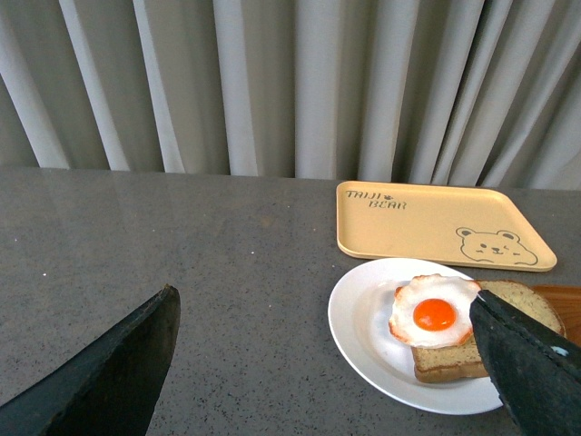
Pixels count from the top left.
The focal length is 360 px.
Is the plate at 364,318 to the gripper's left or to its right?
Right.
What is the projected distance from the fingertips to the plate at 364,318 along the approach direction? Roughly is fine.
0.22 m.
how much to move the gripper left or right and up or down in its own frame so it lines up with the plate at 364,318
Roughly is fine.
Right by 0.07 m, then down by 0.23 m.
